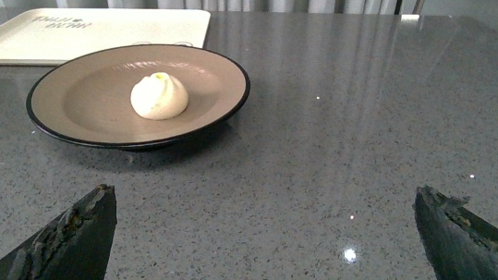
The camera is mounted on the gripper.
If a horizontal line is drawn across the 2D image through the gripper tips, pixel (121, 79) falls above it.
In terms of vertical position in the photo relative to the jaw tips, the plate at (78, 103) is further up.
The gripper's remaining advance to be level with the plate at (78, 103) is 10.2 inches.
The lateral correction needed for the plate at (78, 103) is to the left.
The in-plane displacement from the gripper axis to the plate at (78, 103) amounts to 6.5 inches left and 4.5 inches down.
